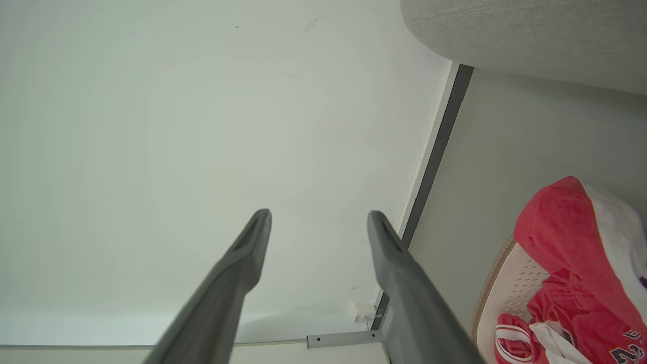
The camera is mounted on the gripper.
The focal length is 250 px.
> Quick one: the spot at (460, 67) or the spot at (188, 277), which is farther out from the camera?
the spot at (188, 277)
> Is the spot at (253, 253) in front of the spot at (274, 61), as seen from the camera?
yes
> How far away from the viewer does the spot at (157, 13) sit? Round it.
20 inches
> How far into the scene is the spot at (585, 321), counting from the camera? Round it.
12 inches
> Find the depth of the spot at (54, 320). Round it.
37 inches
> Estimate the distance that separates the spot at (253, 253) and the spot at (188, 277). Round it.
38 inches
